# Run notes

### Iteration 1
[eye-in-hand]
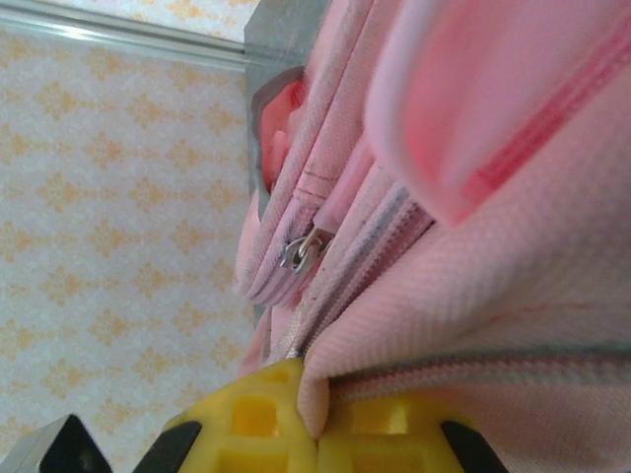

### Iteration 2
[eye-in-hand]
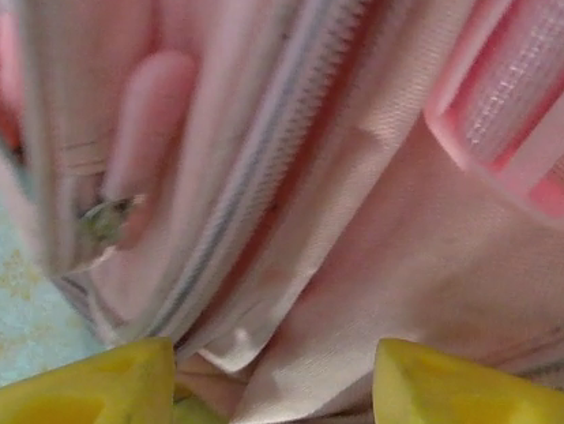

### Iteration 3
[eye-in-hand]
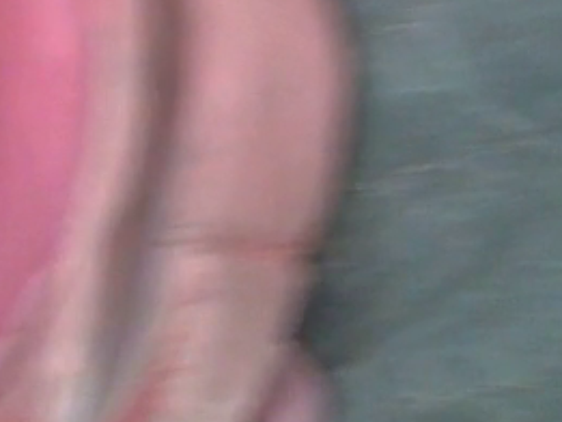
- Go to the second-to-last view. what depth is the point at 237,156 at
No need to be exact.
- 9 cm
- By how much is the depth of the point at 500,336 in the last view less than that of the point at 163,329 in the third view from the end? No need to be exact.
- 39 cm

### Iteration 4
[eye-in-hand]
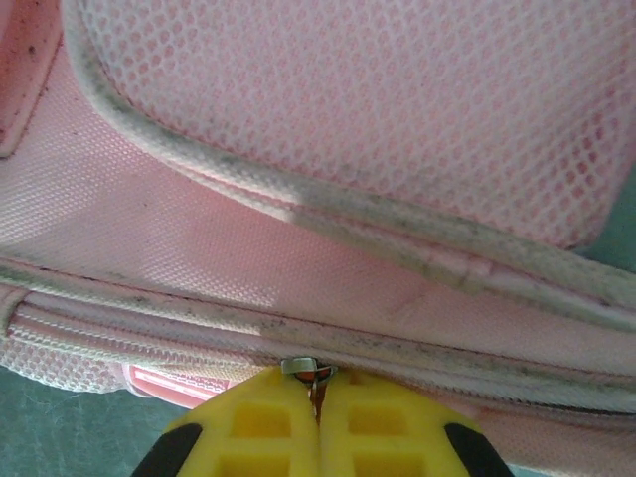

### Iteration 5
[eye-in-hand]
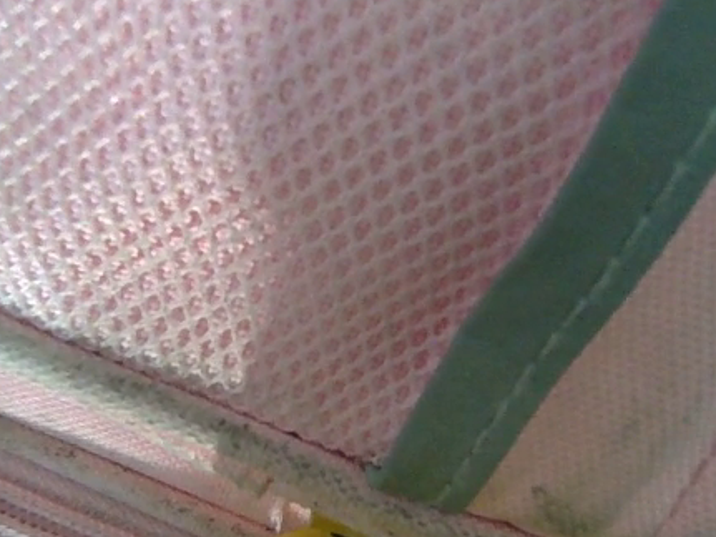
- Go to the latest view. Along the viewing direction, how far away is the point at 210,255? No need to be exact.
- 6 cm
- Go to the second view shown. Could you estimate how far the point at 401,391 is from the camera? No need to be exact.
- 8 cm

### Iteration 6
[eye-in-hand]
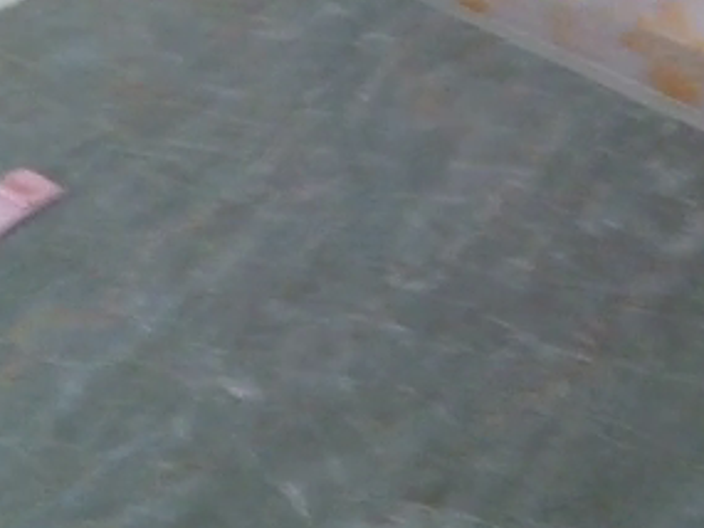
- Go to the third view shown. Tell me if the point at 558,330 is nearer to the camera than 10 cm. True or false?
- false
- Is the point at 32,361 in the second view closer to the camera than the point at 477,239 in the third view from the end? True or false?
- false
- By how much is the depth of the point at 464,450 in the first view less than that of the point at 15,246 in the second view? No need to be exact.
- 54 cm
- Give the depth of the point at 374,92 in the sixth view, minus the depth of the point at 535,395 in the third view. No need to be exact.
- 12 cm
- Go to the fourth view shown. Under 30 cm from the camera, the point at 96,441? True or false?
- true
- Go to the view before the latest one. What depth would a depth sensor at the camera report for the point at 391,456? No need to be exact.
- 7 cm
